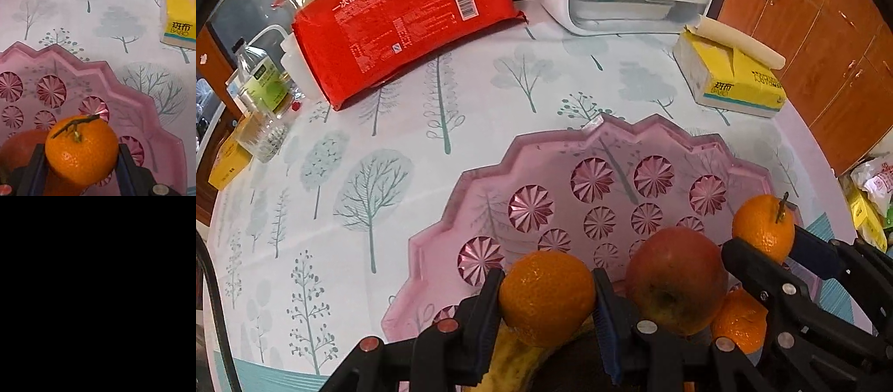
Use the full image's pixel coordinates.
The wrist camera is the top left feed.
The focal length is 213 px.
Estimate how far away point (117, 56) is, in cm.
25.6
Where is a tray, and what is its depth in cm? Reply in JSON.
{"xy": [150, 118], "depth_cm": 14.0}
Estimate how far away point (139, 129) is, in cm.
14.6
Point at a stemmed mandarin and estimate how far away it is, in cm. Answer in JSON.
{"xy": [80, 143], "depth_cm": 10.0}
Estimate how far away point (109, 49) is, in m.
0.264
